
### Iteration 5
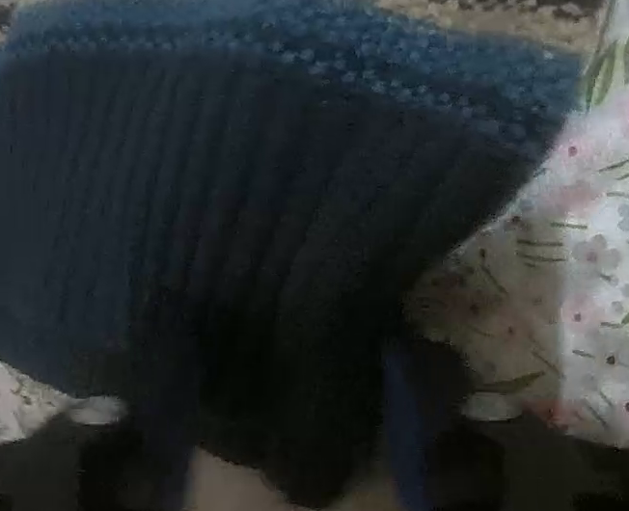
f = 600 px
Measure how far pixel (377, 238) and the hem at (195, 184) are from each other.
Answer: approx. 0.041 m

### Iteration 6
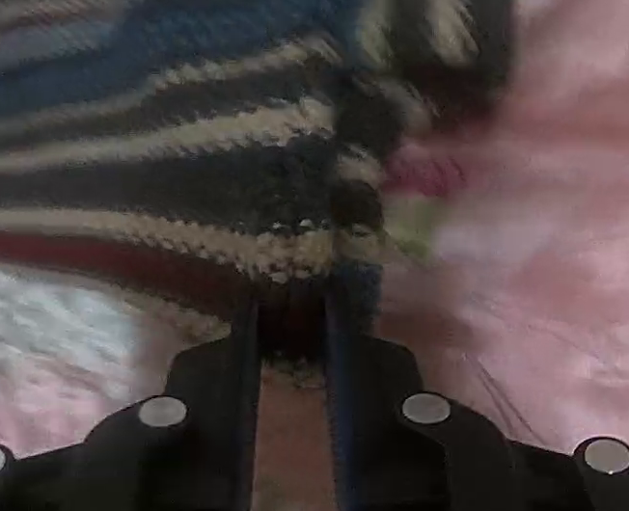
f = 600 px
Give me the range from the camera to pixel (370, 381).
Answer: approx. 0.093 m
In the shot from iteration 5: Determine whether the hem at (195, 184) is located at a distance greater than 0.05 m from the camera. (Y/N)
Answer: Y

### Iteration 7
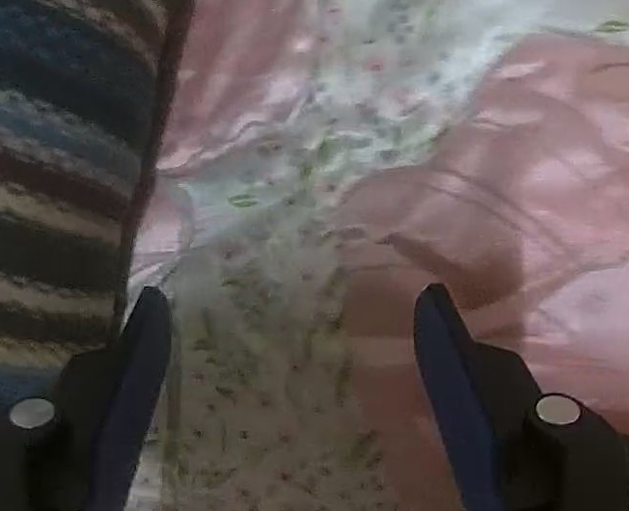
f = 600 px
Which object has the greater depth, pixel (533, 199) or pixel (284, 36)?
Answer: pixel (284, 36)
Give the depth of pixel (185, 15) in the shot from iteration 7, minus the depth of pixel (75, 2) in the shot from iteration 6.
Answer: -0.033 m
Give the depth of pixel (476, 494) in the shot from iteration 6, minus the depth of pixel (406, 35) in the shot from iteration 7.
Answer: -0.084 m
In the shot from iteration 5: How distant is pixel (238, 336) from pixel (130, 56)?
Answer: approx. 0.071 m
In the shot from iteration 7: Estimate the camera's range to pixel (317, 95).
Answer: approx. 0.166 m
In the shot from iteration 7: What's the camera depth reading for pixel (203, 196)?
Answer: approx. 0.187 m
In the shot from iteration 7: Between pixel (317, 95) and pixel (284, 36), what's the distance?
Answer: approx. 0.027 m
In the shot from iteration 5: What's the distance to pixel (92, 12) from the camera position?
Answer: approx. 0.140 m
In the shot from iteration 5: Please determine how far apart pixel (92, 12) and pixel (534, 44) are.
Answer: approx. 0.114 m
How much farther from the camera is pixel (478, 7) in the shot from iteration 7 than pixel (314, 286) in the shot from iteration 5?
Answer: 0.025 m
